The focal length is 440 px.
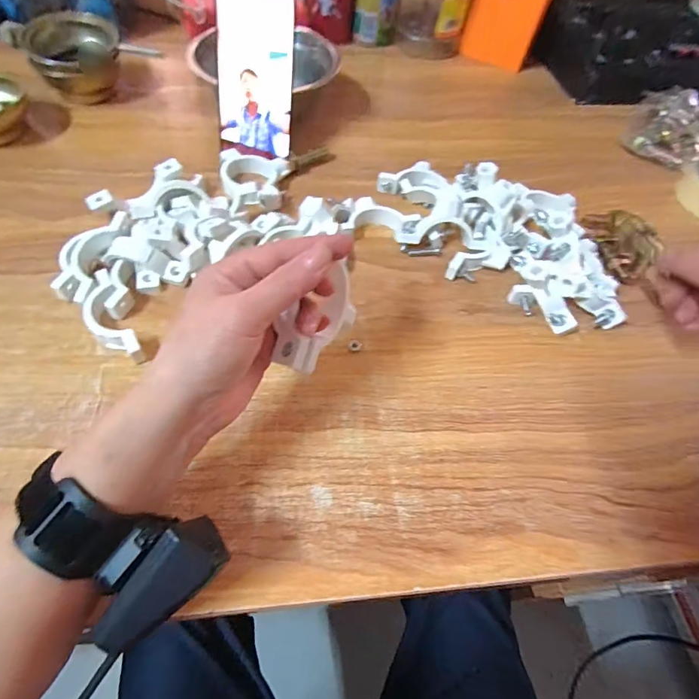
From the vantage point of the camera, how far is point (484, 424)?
1.085 feet

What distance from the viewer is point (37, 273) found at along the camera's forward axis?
0.357 m

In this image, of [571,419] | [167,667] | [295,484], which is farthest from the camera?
[167,667]

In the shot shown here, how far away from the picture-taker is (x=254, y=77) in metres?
0.437

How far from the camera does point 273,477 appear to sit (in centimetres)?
28.9

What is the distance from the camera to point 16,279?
353mm

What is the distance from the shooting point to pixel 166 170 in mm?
407

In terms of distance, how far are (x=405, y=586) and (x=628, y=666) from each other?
0.945 metres

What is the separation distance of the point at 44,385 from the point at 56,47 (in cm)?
44.4

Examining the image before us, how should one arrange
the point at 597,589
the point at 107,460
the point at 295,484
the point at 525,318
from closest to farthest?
1. the point at 107,460
2. the point at 295,484
3. the point at 525,318
4. the point at 597,589

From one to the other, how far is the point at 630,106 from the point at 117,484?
2.371 feet

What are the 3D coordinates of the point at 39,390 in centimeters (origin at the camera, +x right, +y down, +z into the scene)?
(-22.7, 3.1, 30.3)

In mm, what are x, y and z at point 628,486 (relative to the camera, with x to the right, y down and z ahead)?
(192, 96, 315)

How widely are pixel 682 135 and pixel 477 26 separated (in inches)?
12.41

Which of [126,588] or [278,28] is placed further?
[278,28]

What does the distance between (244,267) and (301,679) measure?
35.88 inches

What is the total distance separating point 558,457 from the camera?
32.6 cm

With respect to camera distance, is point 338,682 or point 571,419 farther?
point 338,682

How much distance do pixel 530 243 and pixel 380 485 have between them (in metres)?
0.285

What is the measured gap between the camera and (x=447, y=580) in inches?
10.53

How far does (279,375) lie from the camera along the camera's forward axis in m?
0.334

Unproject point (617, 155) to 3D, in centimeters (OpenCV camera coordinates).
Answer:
(32.7, -23.7, 56.6)
